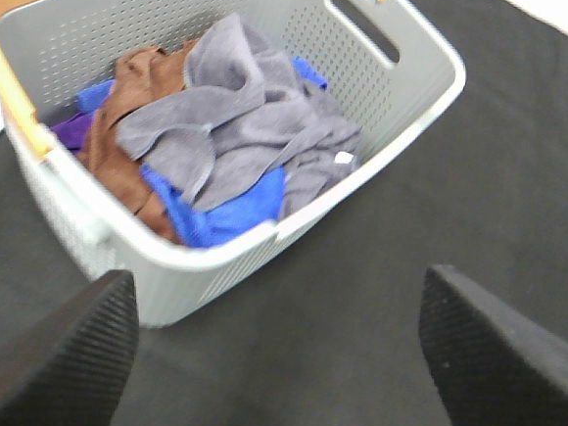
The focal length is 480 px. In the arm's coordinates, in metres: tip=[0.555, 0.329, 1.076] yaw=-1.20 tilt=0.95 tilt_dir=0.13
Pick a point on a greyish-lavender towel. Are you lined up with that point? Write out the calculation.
Greyish-lavender towel: at (236, 118)
Going straight down, the gripper lands at: (135, 419)
Offset right in the picture ≈ 0.047 m
Offset up in the picture ≈ 0.255 m
Picture right, in the arm's axes = (cos(yaw), sin(yaw)) = (cos(-1.20), sin(-1.20)) = (0.362, -0.932)
Picture up, in the arm's axes = (-sin(yaw), cos(yaw)) = (0.932, 0.362)
Move = offset right × picture right + offset up × picture up = 0.047 × (0.362, -0.932) + 0.255 × (0.932, 0.362) = (0.255, 0.049) m
New position = tip + move = (0.555, 0.329) + (0.255, 0.049) = (0.810, 0.378) m
Length of the move = √(0.255² + 0.049²) = 0.260 m
Lined up (within 0.02 m)? 0.260 ≥ 0.02, so no
